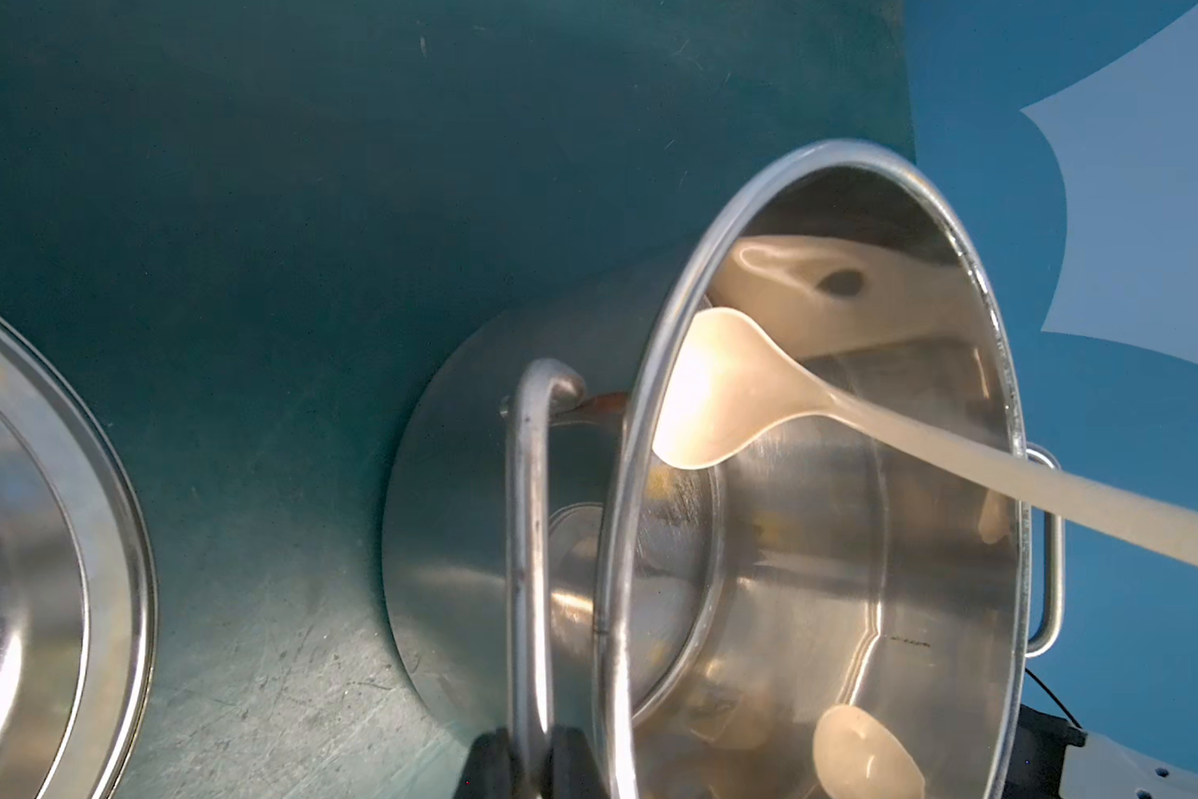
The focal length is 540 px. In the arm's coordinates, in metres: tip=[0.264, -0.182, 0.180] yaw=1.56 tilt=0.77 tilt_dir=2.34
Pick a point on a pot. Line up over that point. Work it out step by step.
Pot: pixel (811, 576)
Going straight down, the gripper lands at: (320, 552)
Error right in the picture ~ 0.260 m
Error up in the picture ~ -0.031 m
Picture right, in the arm's axes = (cos(yaw), sin(yaw)) = (cos(1.56), sin(1.56)) = (0.011, 1.000)
Picture up, in the arm's axes = (-sin(yaw), cos(yaw)) = (-1.000, 0.011)
Move = error right * picture right + error up * picture up = 0.260 * (0.011, 1.000) + (-0.031) * (-1.000, 0.011) = (0.034, 0.260) m
Goal = tip + move = (0.264, -0.182) + (0.034, 0.260) = (0.298, 0.078) m
Length of the move = sqrt(0.034**2 + 0.260**2) = 0.262 m
Lined up already (within 0.02 m)? 0.262 >= 0.02, so no
